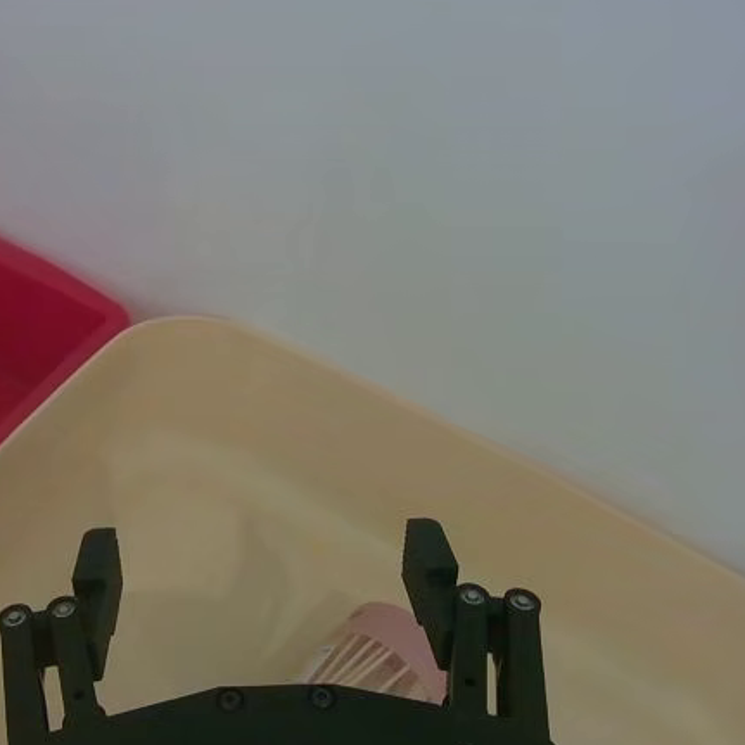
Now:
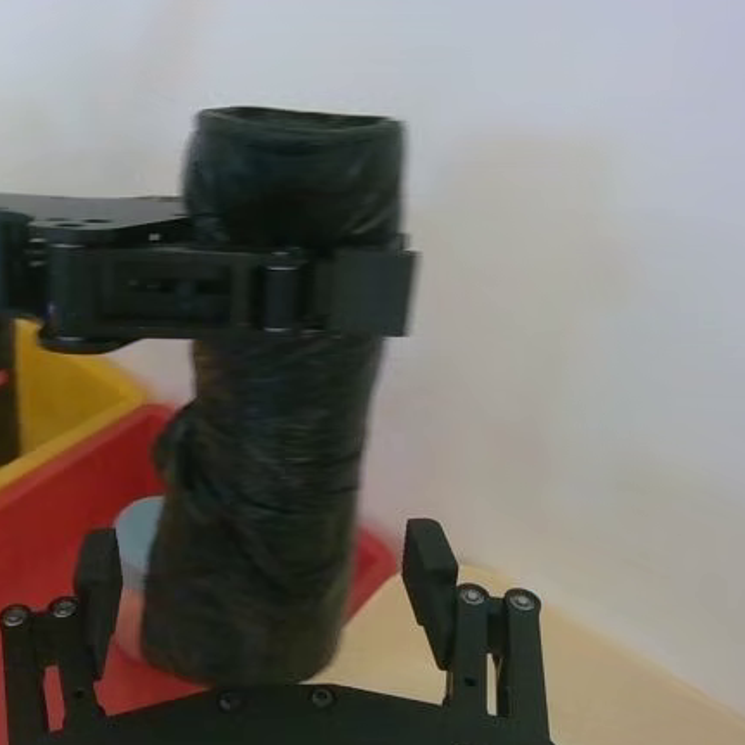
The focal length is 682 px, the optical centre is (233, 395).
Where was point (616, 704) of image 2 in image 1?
[380, 441]
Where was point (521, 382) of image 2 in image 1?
[266, 56]
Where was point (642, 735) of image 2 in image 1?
[404, 469]
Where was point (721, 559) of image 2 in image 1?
[481, 257]
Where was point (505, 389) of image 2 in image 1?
[249, 70]
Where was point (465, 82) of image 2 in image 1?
out of view
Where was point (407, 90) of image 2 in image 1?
out of view
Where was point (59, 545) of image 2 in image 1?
out of view
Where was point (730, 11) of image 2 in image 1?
out of view
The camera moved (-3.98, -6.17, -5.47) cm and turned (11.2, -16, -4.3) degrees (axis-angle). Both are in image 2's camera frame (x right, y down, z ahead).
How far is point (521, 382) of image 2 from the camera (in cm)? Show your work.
Match in image 1: (266, 56)
Lens distortion: small
Corrected for the turn = (266, 56) rotated by (-11.2, 16, 4.3) degrees = (476, 206)
Disparity in y = 206 - 382 = -176 px
Pixels from centre = 206 - 395 = -189 px
Depth = (focal length * move down - pixels from centre * move ahead) / disparity = (682 * (-6.17) - (-189) * (-5.47)) / (-176) = (-4207.94 - 1033.83) / (-176) = -5241.77 / (-176) = 29.8 cm
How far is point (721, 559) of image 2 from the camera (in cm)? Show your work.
Match in image 1: (481, 257)
Lens distortion: too large to triangulate
Depth by eye ~ 27.3 cm
